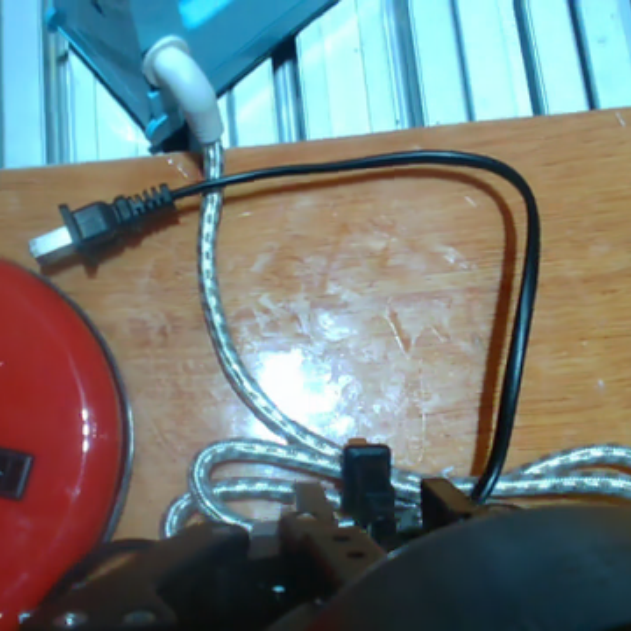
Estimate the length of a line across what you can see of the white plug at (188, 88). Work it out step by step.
True size ≈ 3.5 cm
Opposite edges: (154, 46), (222, 129)
Apparent size = √((222 - 154)² + (129 - 46)²) = 107 px
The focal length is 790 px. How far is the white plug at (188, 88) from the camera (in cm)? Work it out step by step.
Depth = focal length × true size / apparent size = 790 × 3.5 / 107 = 25.8 cm
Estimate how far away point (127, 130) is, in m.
0.309
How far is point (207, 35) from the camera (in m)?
0.276
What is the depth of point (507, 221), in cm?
29.0
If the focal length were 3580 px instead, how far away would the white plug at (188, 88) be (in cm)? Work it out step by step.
Depth = focal length × true size / apparent size = 3580 × 3.5 / 107 = 117.1 cm
